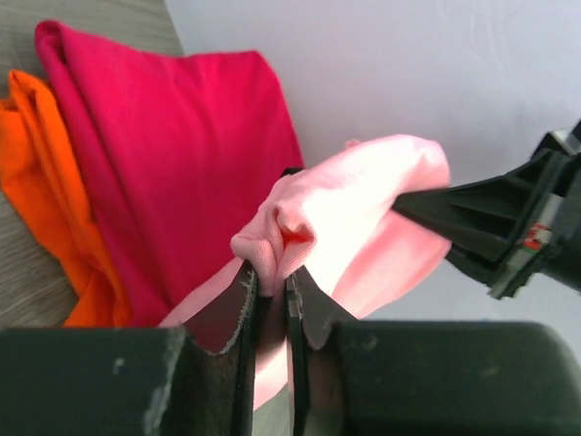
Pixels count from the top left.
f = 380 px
What's the depth to pixel (x=549, y=88)?

About 0.320 m.

What distance separates pixel (x=410, y=44) from pixel (x=549, y=88)?

About 0.120 m.

Does pixel (x=144, y=123) lie farther from the camera than pixel (x=391, y=58)? Return a boolean.

False

Please report the distance between the lens and pixel (x=410, y=44).

About 0.343 m.

Guess how far pixel (x=287, y=292) is from the lens.

About 0.110 m.

Estimate depth: pixel (x=212, y=33).

About 0.395 m.

Could you estimate how far pixel (x=353, y=0) is from the camera?

About 0.346 m.

